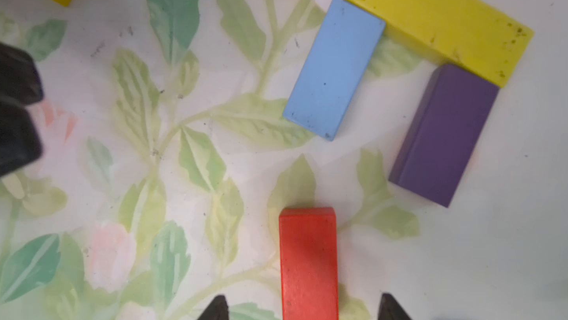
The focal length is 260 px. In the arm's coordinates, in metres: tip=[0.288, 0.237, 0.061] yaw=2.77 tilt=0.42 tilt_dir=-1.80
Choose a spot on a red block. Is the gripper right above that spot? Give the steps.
Red block: pixel (310, 270)
Going straight down, the gripper lands at: (308, 256)
Offset right in the image: about 0.001 m
Offset up in the image: about -0.007 m
Image right, in the arm's axes = (cos(yaw), sin(yaw)) = (cos(2.77), sin(2.77)) = (-0.932, 0.363)
Image up, in the arm's axes = (-sin(yaw), cos(yaw)) = (-0.363, -0.932)
Move = offset right * image right + offset up * image up = 0.001 * (-0.932, 0.363) + (-0.007) * (-0.363, -0.932) = (0.002, 0.007) m
Target = tip + move = (0.288, 0.237) + (0.002, 0.007) = (0.290, 0.244) m
Length of the move = sqrt(0.002^2 + 0.007^2) = 0.007 m
Lined up (within 0.02 m)? 0.007 < 0.02, so yes
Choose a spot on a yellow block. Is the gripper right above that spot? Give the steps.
Yellow block: pixel (438, 12)
Going straight down, the gripper lands at: (308, 256)
Offset right in the image: about 0.061 m
Offset up in the image: about 0.111 m
Image right, in the arm's axes = (cos(yaw), sin(yaw)) = (cos(2.77), sin(2.77)) = (-0.932, 0.363)
Image up, in the arm's axes = (-sin(yaw), cos(yaw)) = (-0.363, -0.932)
Move = offset right * image right + offset up * image up = 0.061 * (-0.932, 0.363) + 0.111 * (-0.363, -0.932) = (-0.097, -0.081) m
Target = tip + move = (0.288, 0.237) + (-0.097, -0.081) = (0.191, 0.156) m
Length of the move = sqrt((-0.097)^2 + (-0.081)^2) = 0.126 m
Lined up (within 0.02 m)? 0.126 >= 0.02, so no
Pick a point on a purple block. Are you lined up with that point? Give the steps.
Purple block: pixel (444, 136)
Going straight down, the gripper lands at: (308, 256)
Offset right in the image: about 0.065 m
Offset up in the image: about 0.056 m
Image right, in the arm's axes = (cos(yaw), sin(yaw)) = (cos(2.77), sin(2.77)) = (-0.932, 0.363)
Image up, in the arm's axes = (-sin(yaw), cos(yaw)) = (-0.363, -0.932)
Move = offset right * image right + offset up * image up = 0.065 * (-0.932, 0.363) + 0.056 * (-0.363, -0.932) = (-0.081, -0.029) m
Target = tip + move = (0.288, 0.237) + (-0.081, -0.029) = (0.207, 0.208) m
Length of the move = sqrt((-0.081)^2 + (-0.029)^2) = 0.086 m
Lined up (within 0.02 m)? 0.086 >= 0.02, so no
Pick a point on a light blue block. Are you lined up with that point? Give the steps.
Light blue block: pixel (333, 69)
Going straight down, the gripper lands at: (308, 256)
Offset right in the image: about 0.012 m
Offset up in the image: about 0.086 m
Image right, in the arm's axes = (cos(yaw), sin(yaw)) = (cos(2.77), sin(2.77)) = (-0.932, 0.363)
Image up, in the arm's axes = (-sin(yaw), cos(yaw)) = (-0.363, -0.932)
Move = offset right * image right + offset up * image up = 0.012 * (-0.932, 0.363) + 0.086 * (-0.363, -0.932) = (-0.042, -0.076) m
Target = tip + move = (0.288, 0.237) + (-0.042, -0.076) = (0.246, 0.161) m
Length of the move = sqrt((-0.042)^2 + (-0.076)^2) = 0.087 m
Lined up (within 0.02 m)? 0.087 >= 0.02, so no
